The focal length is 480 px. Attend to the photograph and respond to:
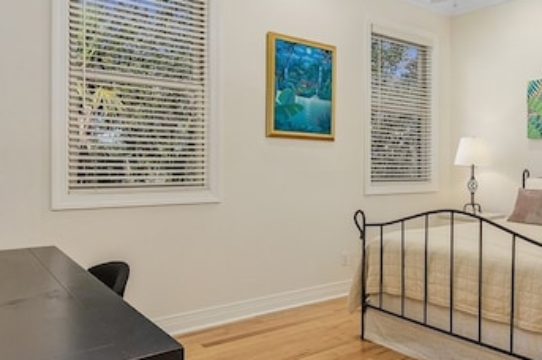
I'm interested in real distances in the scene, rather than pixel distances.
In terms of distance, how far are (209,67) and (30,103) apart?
1130 millimetres

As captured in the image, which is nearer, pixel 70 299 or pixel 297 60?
pixel 70 299

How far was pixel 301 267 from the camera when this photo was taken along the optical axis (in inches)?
157

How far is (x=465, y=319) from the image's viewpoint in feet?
8.12

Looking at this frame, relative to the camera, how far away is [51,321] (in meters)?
1.09

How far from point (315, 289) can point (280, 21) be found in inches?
87.0

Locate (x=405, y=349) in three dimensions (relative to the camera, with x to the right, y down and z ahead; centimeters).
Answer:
(82, 103, 283)

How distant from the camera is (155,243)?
11.0 feet

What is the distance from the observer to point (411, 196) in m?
4.69

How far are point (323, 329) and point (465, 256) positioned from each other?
129cm

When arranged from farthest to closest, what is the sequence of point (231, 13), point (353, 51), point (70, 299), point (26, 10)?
1. point (353, 51)
2. point (231, 13)
3. point (26, 10)
4. point (70, 299)

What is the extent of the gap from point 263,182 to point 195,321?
1.11 metres

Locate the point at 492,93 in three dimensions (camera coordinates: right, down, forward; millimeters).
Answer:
(2212, -861, 4541)

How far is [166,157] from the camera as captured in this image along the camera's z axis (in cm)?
340

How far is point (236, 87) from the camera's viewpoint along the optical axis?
3.64m

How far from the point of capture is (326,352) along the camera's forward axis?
116 inches

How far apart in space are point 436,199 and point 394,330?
2343 mm

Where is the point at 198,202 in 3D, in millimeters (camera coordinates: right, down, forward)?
(-484, 161, 3493)

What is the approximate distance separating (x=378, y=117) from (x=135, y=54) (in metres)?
2.27

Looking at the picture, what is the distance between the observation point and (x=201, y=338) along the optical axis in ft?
10.9

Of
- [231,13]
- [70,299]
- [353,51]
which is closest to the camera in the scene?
[70,299]

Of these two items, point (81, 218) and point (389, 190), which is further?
point (389, 190)

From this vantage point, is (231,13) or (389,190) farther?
(389,190)
